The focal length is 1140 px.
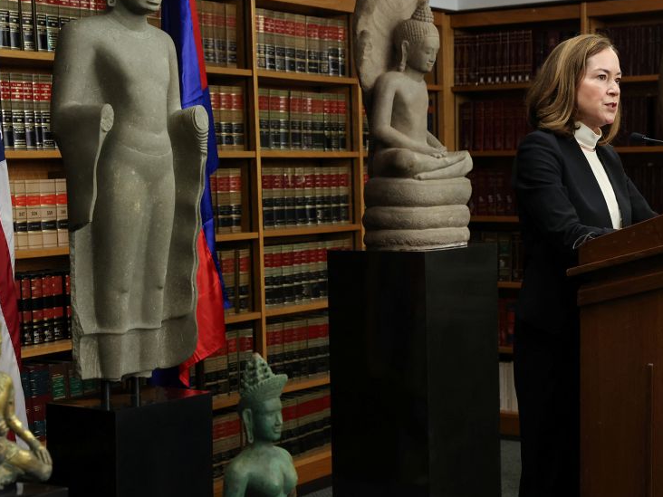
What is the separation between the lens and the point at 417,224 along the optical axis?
12.4 ft

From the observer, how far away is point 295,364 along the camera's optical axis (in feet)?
16.8

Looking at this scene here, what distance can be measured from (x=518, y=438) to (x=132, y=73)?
142 inches

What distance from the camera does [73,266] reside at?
2907 mm

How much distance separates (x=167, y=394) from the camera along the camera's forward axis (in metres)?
3.14

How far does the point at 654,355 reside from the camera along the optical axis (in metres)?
2.28

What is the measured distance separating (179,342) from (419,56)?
1.38 m

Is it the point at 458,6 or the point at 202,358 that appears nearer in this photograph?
the point at 202,358

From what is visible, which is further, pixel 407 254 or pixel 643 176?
pixel 643 176

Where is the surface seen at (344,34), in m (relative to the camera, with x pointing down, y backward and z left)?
(-1.00, -5.34, -0.06)

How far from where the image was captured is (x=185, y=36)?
13.1 ft

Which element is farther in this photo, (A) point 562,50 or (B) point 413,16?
(B) point 413,16

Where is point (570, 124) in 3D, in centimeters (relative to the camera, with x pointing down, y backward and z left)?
(-29, -268, -56)

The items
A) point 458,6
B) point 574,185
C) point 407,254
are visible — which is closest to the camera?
point 574,185

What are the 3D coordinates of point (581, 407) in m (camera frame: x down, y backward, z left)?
(0.34, -2.41, -0.53)

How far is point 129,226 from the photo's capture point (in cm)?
294

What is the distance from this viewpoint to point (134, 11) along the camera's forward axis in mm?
2951

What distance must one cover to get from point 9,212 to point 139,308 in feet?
2.02

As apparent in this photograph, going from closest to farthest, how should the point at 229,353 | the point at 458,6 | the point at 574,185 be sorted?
the point at 574,185, the point at 229,353, the point at 458,6

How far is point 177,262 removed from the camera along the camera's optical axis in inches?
124

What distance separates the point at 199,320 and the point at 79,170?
3.81 feet

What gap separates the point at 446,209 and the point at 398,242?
0.21 meters

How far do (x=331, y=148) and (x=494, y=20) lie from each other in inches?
49.1
